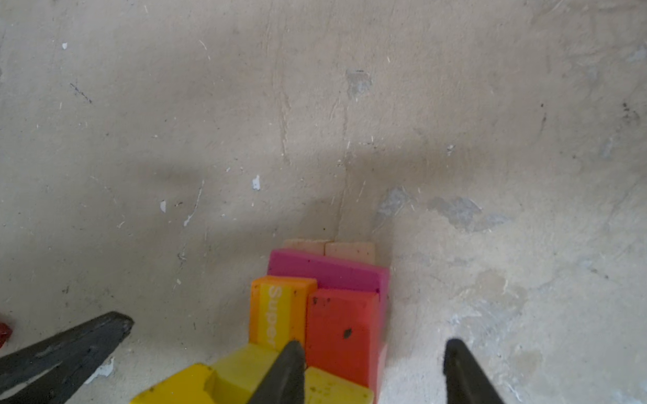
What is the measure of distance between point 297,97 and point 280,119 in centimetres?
1.7

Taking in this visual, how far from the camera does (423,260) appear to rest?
18.7 centimetres

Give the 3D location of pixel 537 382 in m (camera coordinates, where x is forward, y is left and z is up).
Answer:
(0.164, -0.102, -0.080)

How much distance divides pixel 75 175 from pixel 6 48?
14.6 cm

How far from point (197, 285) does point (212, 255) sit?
0.067 ft

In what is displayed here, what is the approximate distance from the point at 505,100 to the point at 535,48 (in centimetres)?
3.0

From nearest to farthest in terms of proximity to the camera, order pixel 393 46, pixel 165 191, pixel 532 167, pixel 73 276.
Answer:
pixel 532 167 → pixel 393 46 → pixel 165 191 → pixel 73 276

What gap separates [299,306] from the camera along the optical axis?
165 mm

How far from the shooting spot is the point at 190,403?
12.2 cm

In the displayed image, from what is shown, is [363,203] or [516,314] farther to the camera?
[363,203]

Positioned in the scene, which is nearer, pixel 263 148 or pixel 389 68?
pixel 389 68

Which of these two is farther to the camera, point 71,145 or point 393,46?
point 71,145

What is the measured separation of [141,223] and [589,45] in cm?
29.1

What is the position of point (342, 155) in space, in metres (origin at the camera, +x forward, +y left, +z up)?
(0.207, -0.012, 0.026)

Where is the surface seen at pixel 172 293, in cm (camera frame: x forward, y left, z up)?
(25.0, 9.4, -5.3)

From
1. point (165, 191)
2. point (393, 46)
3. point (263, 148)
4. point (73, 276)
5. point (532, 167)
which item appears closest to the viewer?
point (532, 167)

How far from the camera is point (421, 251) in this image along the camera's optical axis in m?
0.187

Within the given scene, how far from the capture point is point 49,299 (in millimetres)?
292

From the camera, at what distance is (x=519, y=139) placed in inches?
6.66

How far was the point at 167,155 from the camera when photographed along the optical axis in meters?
0.258

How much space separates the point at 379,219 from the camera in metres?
0.197

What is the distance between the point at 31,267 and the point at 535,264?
34.6 centimetres

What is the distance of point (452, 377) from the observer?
89mm
